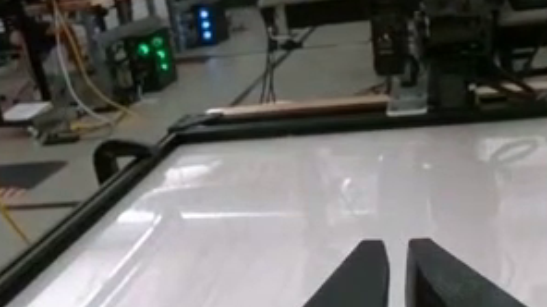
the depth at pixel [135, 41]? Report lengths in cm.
522.0 cm
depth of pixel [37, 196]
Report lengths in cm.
342.1 cm
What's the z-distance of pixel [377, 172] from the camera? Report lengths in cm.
60.7 cm
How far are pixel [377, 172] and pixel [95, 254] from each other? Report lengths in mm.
279 mm
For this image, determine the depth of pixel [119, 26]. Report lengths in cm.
515.2 cm
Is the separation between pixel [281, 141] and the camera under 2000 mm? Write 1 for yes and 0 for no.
1
